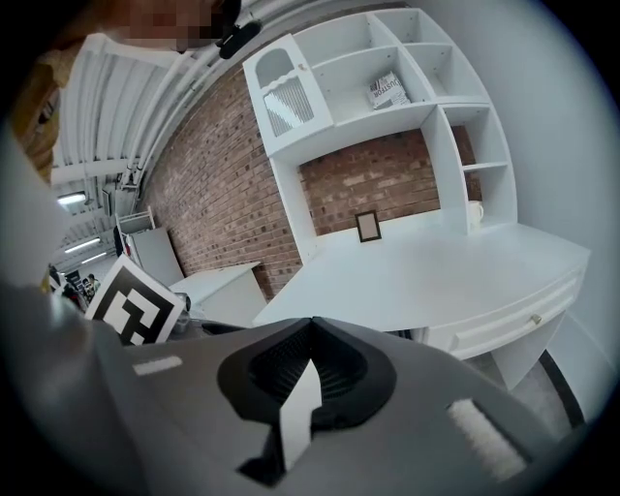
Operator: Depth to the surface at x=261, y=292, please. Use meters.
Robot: 1.084
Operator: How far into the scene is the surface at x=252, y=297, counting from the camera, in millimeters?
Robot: 996
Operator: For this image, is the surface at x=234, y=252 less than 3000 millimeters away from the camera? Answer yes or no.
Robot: Yes.
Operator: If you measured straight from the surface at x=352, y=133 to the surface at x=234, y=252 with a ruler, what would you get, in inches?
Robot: 49.0
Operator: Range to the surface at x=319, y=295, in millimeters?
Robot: 377
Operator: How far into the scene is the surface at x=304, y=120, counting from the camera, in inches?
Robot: 18.1
